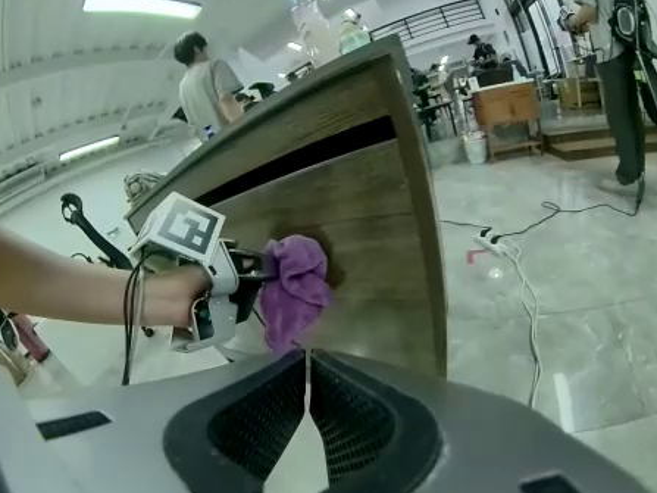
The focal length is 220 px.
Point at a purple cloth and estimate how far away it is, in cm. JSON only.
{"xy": [294, 302], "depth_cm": 32.0}
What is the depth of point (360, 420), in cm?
6.8
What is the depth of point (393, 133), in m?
0.193
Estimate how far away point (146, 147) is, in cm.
426.7
